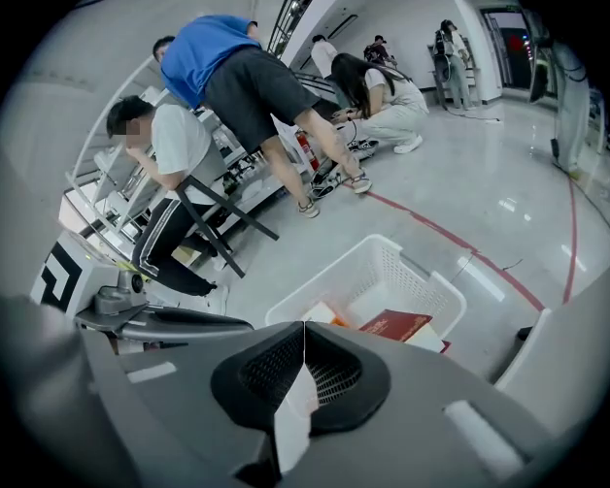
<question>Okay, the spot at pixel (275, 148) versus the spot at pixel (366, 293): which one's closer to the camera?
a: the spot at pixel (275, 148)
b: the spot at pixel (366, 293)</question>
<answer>b</answer>
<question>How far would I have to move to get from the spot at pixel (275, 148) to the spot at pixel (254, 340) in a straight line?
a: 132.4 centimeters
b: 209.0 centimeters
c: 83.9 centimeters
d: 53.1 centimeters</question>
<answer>c</answer>
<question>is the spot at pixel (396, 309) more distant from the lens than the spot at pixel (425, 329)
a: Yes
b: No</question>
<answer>a</answer>
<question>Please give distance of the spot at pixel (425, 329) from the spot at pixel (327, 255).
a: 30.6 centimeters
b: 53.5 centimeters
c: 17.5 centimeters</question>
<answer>b</answer>
